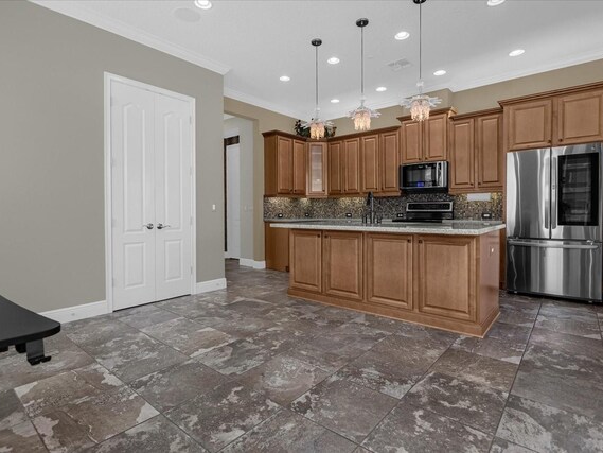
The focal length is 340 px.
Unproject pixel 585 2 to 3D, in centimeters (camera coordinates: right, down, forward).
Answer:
(297, -233, 349)

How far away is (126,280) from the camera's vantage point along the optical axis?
404 centimetres

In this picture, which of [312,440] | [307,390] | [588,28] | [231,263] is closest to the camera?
[312,440]

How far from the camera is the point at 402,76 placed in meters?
5.42

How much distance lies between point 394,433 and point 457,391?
2.07 feet

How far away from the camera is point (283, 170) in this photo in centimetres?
675

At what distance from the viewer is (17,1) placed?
3224 millimetres

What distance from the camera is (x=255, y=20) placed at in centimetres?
382

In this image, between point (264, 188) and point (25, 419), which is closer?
point (25, 419)

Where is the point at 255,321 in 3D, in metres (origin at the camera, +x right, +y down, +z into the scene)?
(-0.47, 0.99, 3.52)

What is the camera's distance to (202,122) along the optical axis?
4.77m

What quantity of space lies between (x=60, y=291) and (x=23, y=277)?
0.36m

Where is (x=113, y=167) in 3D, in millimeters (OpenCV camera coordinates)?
(-2149, -680, 3892)

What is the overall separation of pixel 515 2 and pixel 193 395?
466 centimetres

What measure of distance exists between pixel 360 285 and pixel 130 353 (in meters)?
2.36

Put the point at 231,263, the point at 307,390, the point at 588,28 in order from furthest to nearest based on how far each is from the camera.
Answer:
the point at 231,263 > the point at 588,28 > the point at 307,390

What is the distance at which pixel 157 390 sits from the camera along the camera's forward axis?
7.14 ft

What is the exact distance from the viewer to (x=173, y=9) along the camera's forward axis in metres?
3.58

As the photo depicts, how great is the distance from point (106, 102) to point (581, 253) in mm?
5838

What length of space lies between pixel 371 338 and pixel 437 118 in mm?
4069

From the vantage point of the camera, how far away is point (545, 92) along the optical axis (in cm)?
424

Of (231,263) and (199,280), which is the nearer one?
(199,280)
